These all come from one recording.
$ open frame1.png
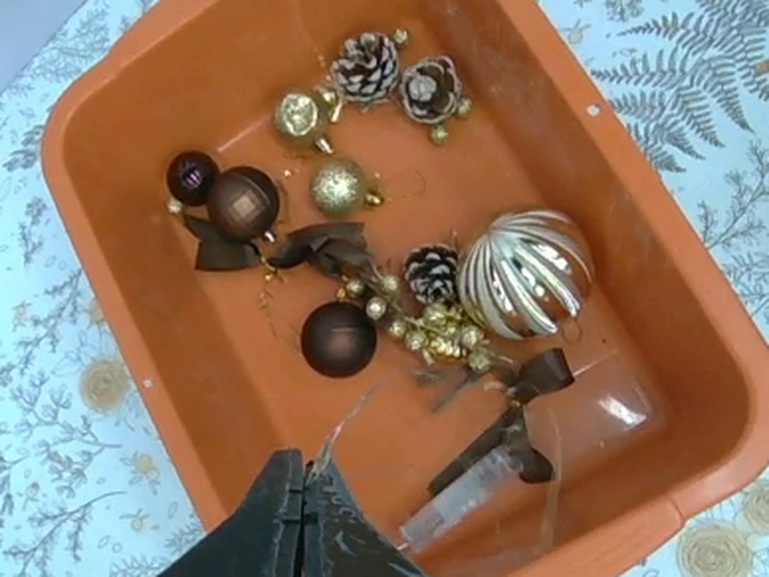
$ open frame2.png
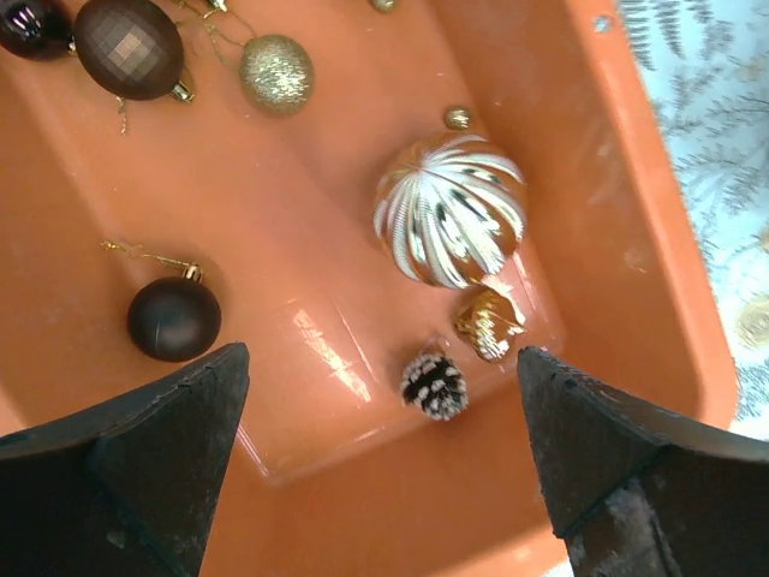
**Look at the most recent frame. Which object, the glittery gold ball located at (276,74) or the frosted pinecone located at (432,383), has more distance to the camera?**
the frosted pinecone

